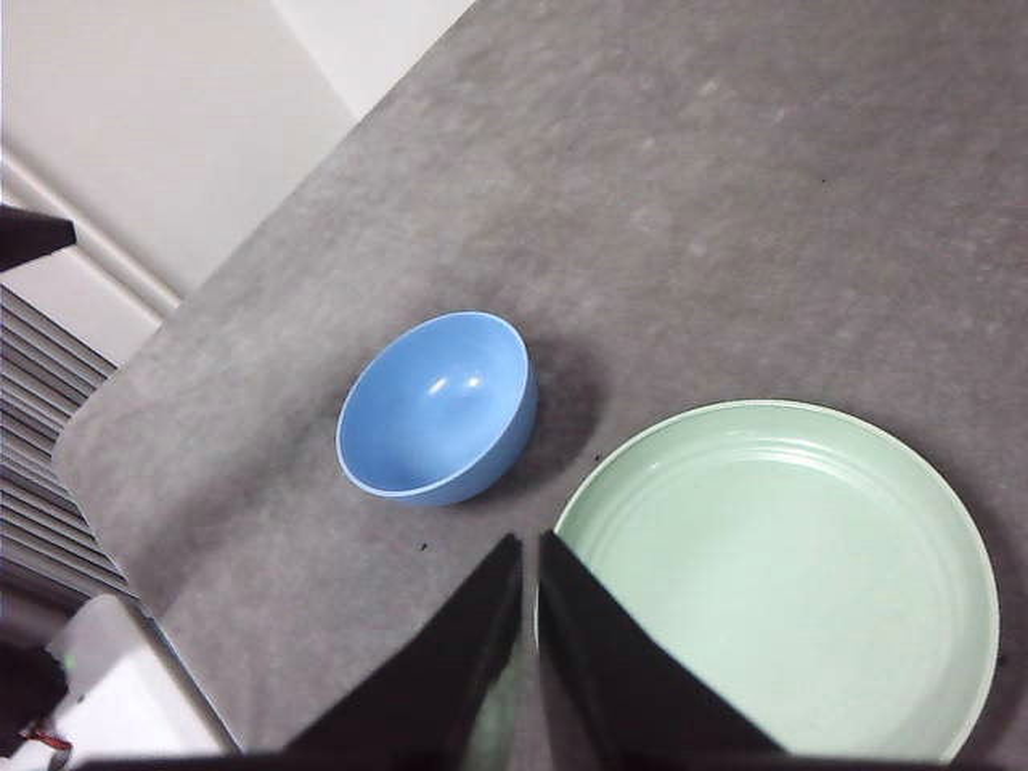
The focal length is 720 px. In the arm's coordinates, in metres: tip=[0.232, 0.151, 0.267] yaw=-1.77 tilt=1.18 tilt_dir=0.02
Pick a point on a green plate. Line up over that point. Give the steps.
Green plate: pixel (779, 542)
Where the gripper would land: below the image
Error right in the image ~ 0.019 m
Error up in the image ~ 0.122 m
Image right, in the arm's axes = (cos(yaw), sin(yaw)) = (cos(-1.77), sin(-1.77)) = (-0.198, -0.980)
Image up, in the arm's axes = (-sin(yaw), cos(yaw)) = (0.980, -0.198)
Move = error right * image right + error up * image up = 0.019 * (-0.198, -0.980) + 0.122 * (0.980, -0.198) = (0.116, -0.043) m
New position = tip + move = (0.232, 0.151) + (0.116, -0.043) = (0.348, 0.108) m
Distance to move = sqrt(0.116**2 + (-0.043)**2) = 0.124 m
Already lined up (within 0.02 m)? 0.124 >= 0.02, so no
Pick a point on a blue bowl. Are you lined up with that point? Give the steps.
Blue bowl: pixel (437, 418)
Where the gripper would land: below the image
Error right in the image ~ -0.178 m
Error up in the image ~ 0.261 m
Image right, in the arm's axes = (cos(yaw), sin(yaw)) = (cos(-1.77), sin(-1.77)) = (-0.198, -0.980)
Image up, in the arm's axes = (-sin(yaw), cos(yaw)) = (0.980, -0.198)
Move = error right * image right + error up * image up = -0.178 * (-0.198, -0.980) + 0.261 * (0.980, -0.198) = (0.291, 0.123) m
New position = tip + move = (0.232, 0.151) + (0.291, 0.123) = (0.523, 0.274) m
Distance to move = sqrt(0.291**2 + 0.123**2) = 0.316 m
Lined up (within 0.02 m)? 0.316 >= 0.02, so no
